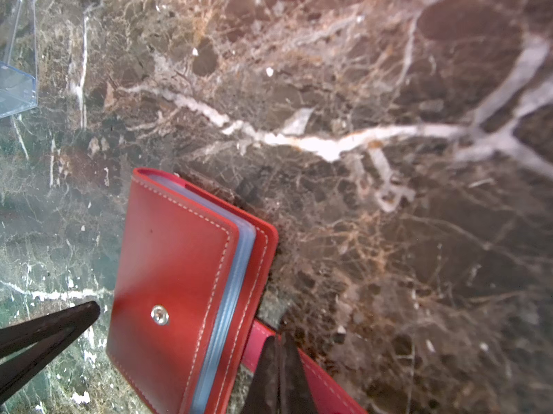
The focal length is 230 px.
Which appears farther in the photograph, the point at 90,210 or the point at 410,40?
the point at 90,210

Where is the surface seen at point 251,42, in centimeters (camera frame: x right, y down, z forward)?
(-1.1, -6.6, 10.1)

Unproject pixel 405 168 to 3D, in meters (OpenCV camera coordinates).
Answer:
(0.042, -0.011, 0.075)

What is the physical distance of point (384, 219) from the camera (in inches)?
3.08

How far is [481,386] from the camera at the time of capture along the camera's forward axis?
0.067m

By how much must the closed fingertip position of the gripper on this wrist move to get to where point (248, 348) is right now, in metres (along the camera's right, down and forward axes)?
(-0.013, 0.006, 0.008)

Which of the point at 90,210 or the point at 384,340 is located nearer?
the point at 384,340

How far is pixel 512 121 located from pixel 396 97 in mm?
30

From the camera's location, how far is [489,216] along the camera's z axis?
0.065 m

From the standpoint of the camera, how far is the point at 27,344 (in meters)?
0.106

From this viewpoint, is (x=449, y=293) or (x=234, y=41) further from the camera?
(x=234, y=41)

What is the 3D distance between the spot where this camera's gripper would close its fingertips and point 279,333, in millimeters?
5

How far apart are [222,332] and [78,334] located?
9.8 centimetres

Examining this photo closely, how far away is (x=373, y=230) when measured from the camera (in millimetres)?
80

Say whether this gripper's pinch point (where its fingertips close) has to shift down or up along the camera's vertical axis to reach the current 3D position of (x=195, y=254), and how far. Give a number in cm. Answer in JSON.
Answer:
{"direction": "up", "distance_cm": 3.5}

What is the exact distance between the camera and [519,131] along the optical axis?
6.2 cm

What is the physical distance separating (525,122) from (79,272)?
26.2cm

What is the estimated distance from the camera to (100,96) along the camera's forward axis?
15.9 cm

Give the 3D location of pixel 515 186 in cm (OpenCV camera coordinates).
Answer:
(6.5, -0.5, 6.3)

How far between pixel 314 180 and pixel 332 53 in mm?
43

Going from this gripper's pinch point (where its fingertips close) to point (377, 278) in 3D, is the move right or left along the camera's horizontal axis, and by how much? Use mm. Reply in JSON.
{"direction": "right", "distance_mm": 34}

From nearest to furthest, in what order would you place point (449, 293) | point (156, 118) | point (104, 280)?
point (449, 293) → point (156, 118) → point (104, 280)

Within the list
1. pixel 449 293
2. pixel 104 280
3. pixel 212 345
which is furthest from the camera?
pixel 104 280

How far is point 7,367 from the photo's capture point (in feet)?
0.380

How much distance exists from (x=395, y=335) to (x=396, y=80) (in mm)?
78

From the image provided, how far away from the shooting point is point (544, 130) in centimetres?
6.0

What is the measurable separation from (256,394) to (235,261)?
4.0 centimetres
